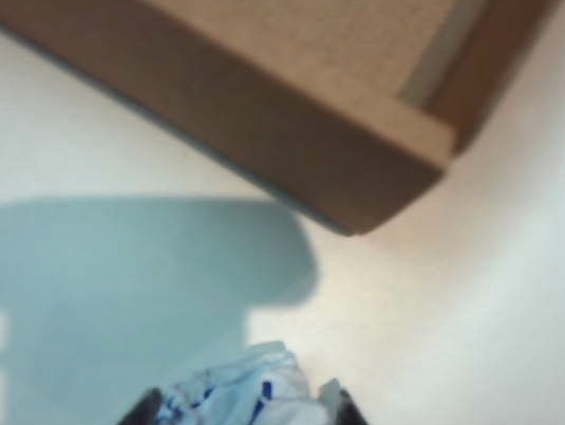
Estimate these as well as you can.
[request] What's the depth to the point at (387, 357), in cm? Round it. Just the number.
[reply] 11
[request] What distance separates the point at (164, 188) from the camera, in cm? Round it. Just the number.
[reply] 12
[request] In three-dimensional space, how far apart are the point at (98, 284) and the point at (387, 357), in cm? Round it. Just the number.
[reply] 7
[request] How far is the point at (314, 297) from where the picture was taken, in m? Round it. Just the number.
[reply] 0.11
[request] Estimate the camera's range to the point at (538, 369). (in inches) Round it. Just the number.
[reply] 4
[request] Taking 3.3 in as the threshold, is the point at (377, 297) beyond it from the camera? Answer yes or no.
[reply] yes
